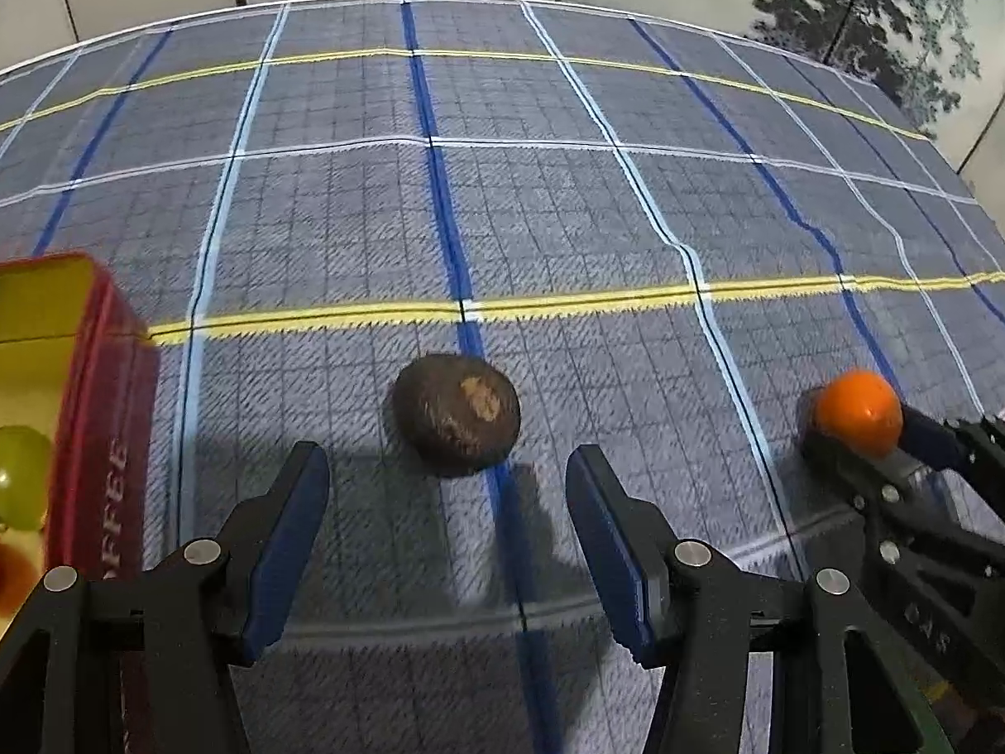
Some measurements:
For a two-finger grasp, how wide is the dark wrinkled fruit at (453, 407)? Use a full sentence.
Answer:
The width across the dark wrinkled fruit at (453, 407) works out to 3.7 centimetres.
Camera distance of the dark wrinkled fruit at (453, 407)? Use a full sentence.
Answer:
The camera depth at the dark wrinkled fruit at (453, 407) is 13.7 centimetres.
